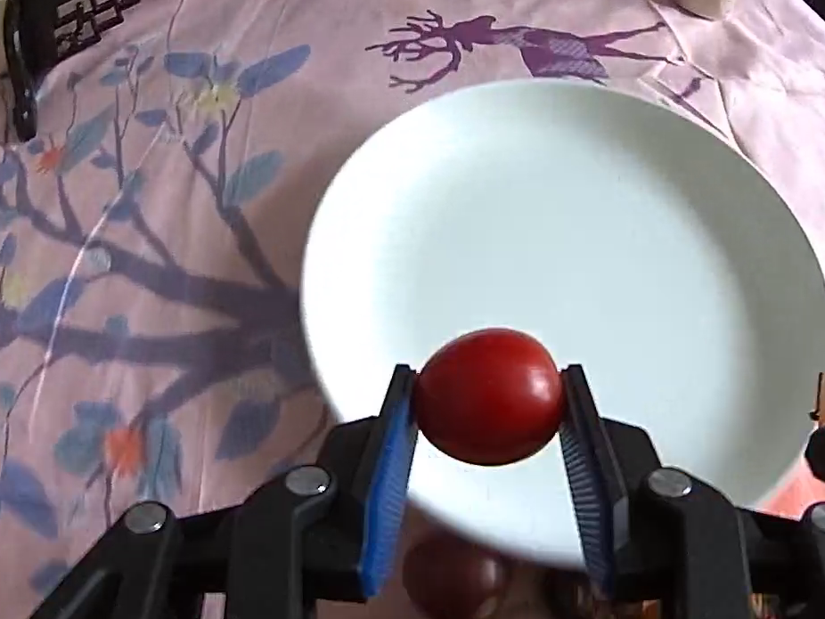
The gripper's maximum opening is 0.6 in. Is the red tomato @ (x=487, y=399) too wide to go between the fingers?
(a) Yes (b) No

(a) Yes

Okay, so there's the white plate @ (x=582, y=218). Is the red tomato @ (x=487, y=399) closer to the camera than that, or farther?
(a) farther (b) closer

(b) closer

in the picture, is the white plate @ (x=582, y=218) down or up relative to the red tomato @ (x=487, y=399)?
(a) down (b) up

(b) up

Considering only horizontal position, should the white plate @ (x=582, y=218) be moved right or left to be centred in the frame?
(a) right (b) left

(b) left

